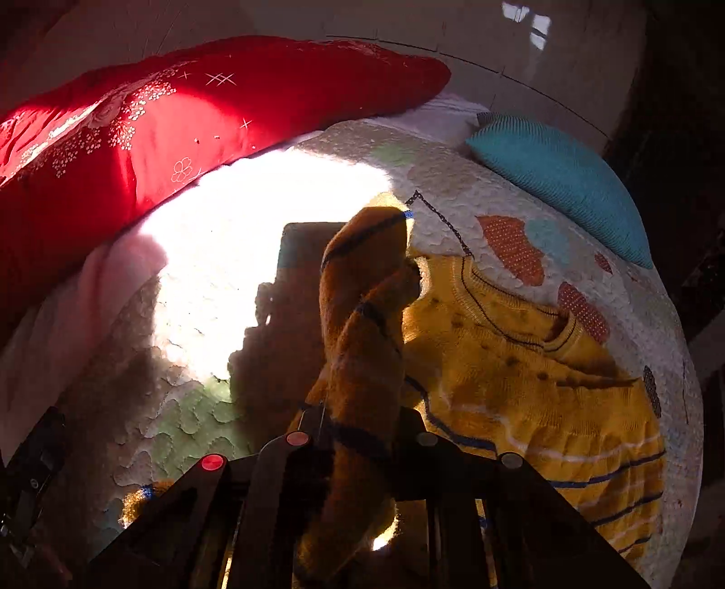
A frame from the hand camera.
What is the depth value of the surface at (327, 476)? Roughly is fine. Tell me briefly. The distance from the camera to the surface at (327, 476) is 3 inches.
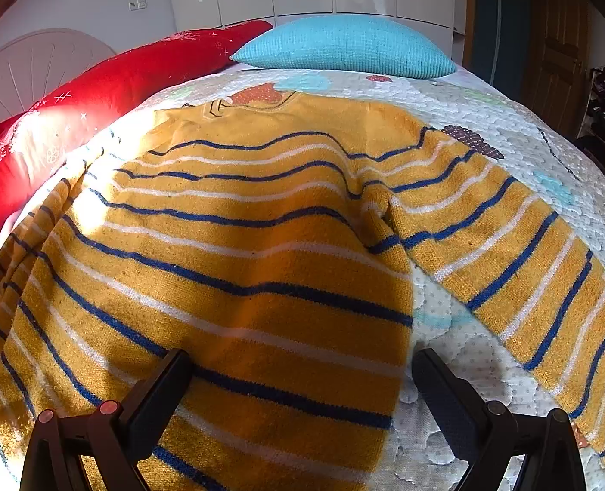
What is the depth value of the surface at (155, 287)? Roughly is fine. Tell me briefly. The distance from the camera to the surface at (155, 287) is 5 inches.
